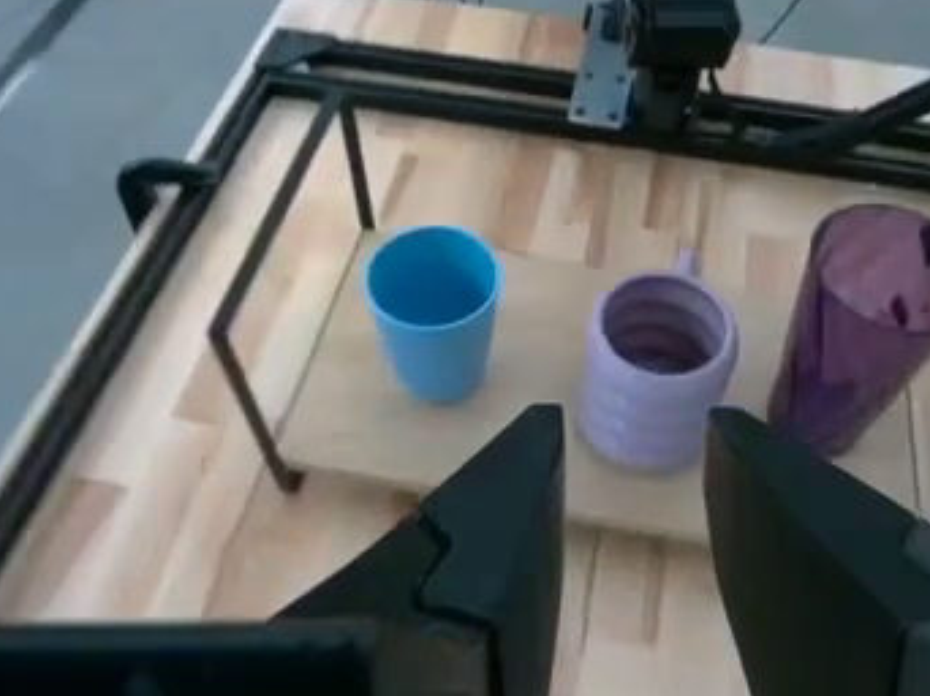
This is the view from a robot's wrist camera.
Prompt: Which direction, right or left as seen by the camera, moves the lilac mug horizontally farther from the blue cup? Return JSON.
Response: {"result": "right"}

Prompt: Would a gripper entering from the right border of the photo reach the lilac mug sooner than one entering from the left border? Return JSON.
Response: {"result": "yes"}

